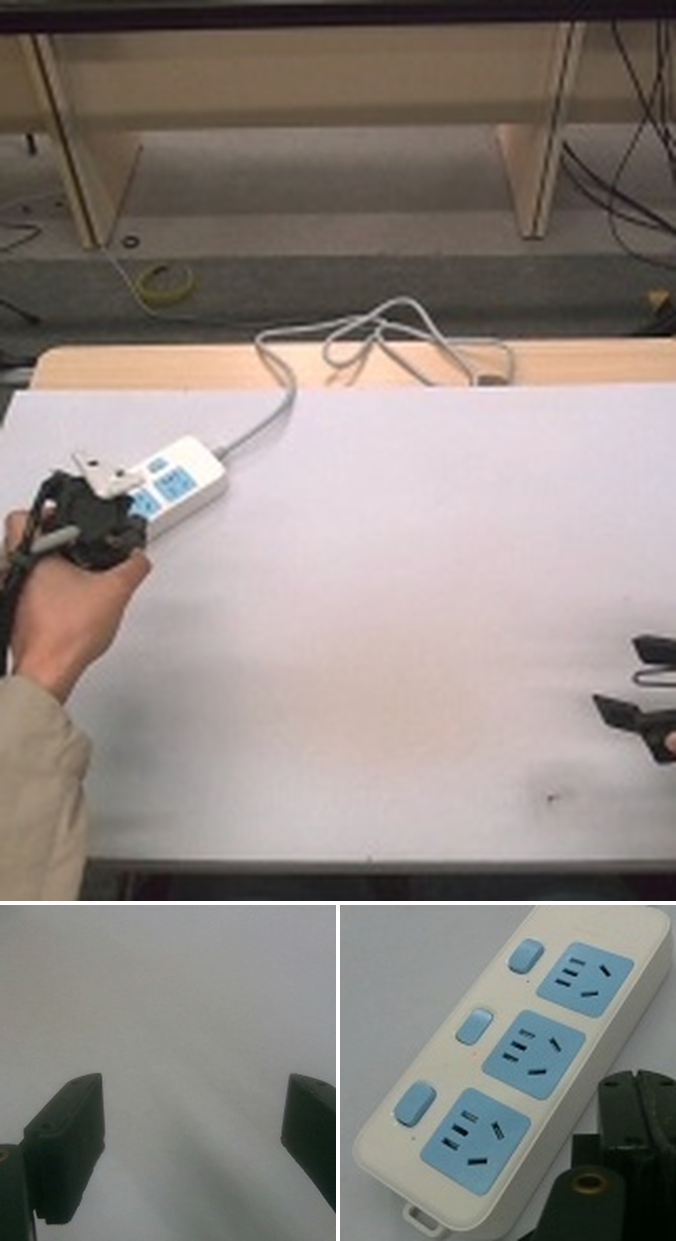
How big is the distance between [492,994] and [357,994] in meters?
0.108

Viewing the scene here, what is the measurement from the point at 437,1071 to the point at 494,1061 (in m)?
0.025

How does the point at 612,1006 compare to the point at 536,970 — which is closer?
the point at 612,1006

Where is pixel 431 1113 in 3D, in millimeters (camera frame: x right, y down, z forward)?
(-30, 17, 194)

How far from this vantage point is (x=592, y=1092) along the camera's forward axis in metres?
0.201

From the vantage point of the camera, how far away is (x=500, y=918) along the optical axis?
28.0cm

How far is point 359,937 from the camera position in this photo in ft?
1.027

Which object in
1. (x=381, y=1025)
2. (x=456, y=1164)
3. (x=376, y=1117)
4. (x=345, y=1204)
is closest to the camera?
(x=456, y=1164)

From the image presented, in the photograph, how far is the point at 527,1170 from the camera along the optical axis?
17.7 cm

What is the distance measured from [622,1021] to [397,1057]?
12.2cm

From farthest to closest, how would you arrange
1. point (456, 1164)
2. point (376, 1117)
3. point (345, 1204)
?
point (345, 1204)
point (376, 1117)
point (456, 1164)

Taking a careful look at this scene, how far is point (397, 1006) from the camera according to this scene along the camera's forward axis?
0.272 meters

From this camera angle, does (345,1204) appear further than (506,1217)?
Yes

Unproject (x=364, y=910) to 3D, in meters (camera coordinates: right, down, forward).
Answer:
(-0.092, -0.107, 0.325)

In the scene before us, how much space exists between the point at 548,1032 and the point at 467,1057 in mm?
37

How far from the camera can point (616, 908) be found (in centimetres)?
21.4

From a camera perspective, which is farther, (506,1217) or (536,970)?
(536,970)

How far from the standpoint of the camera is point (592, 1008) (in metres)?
0.191

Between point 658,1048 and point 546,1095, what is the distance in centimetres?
6.3

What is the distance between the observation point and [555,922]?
0.728 ft

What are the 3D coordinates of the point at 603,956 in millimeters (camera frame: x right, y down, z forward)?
(43, -52, 202)

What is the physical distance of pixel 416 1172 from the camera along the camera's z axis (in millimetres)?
183

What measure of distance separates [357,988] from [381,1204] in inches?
5.31
